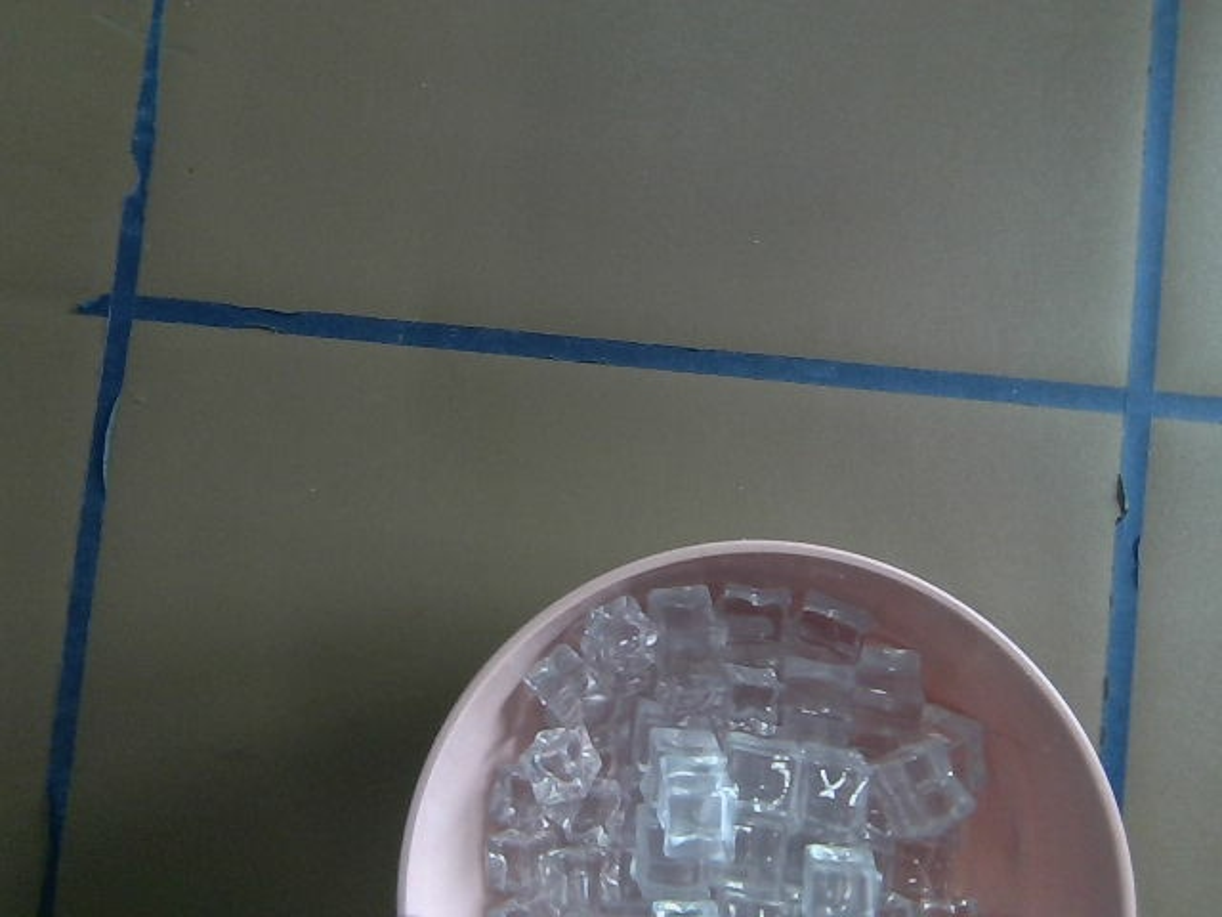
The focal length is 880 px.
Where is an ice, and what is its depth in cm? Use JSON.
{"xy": [842, 887], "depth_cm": 28.2}
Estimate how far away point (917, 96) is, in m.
0.35
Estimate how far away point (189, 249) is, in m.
0.36
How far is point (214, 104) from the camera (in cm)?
36.0
